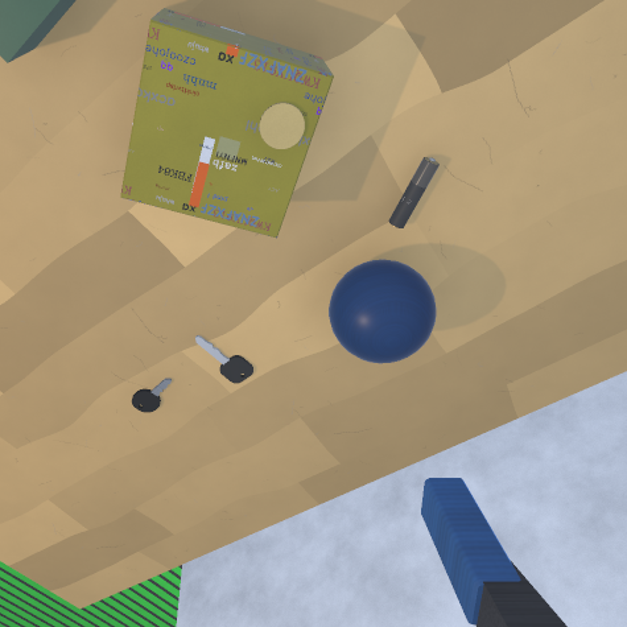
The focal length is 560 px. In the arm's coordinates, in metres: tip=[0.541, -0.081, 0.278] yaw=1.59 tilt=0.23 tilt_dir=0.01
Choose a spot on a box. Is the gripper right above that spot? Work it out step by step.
Box: at (218, 123)
Going straight down, the gripper lands at: (228, 142)
Offset right in the picture ≈ -0.005 m
Offset up in the picture ≈ 0.009 m
Picture right, in the arm's axes = (cos(yaw), sin(yaw)) = (cos(1.59), sin(1.59)) = (-0.019, 1.000)
Picture up, in the arm's axes = (-sin(yaw), cos(yaw)) = (-1.000, -0.019)
Move = offset right × picture right + offset up × picture up = -0.005 × (-0.019, 1.000) + 0.009 × (-1.000, -0.019) = (-0.009, -0.005) m
Target = tip + move = (0.541, -0.081) + (-0.009, -0.005) = (0.532, -0.086) m
Distance to move = √((-0.009)² + (-0.005)²) = 0.010 m
Lined up (within 0.02 m)? 0.010 < 0.02, so yes
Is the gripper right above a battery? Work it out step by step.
Battery: at (413, 192)
Going straight down, the gripper lands at: (228, 142)
Offset right in the picture ≈ 0.110 m
Offset up in the picture ≈ -0.045 m
Picture right, in the arm's axes = (cos(yaw), sin(yaw)) = (cos(1.59), sin(1.59)) = (-0.019, 1.000)
Picture up, in the arm's axes = (-sin(yaw), cos(yaw)) = (-1.000, -0.019)
Move = offset right × picture right + offset up × picture up = 0.110 × (-0.019, 1.000) + (-0.045) × (-1.000, -0.019) = (0.043, 0.111) m
Target = tip + move = (0.541, -0.081) + (0.043, 0.111) = (0.584, 0.030) m
Distance to move = √(0.043² + 0.111²) = 0.119 m
Lined up (within 0.02 m)? 0.119 ≥ 0.02, so no
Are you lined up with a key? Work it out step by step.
Key: at (229, 364)
Going straight down, the gripper lands at: (228, 142)
Offset right in the picture ≈ -0.006 m
Offset up in the picture ≈ -0.184 m
Picture right, in the arm's axes = (cos(yaw), sin(yaw)) = (cos(1.59), sin(1.59)) = (-0.019, 1.000)
Picture up, in the arm's axes = (-sin(yaw), cos(yaw)) = (-1.000, -0.019)
Move = offset right × picture right + offset up × picture up = -0.006 × (-0.019, 1.000) + (-0.184) × (-1.000, -0.019) = (0.184, -0.003) m
Target = tip + move = (0.541, -0.081) + (0.184, -0.003) = (0.725, -0.084) m
Distance to move = √(0.184² + (-0.003)²) = 0.184 m
Lined up (within 0.02 m)? 0.184 ≥ 0.02, so no
